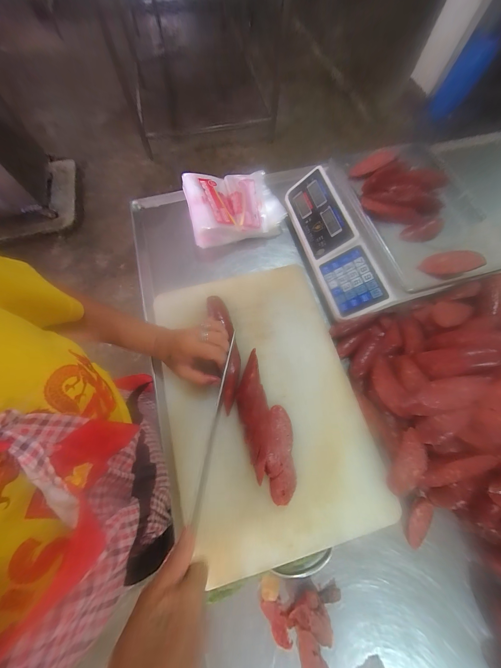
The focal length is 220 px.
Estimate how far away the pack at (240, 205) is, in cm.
47.6
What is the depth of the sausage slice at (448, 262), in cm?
34.4
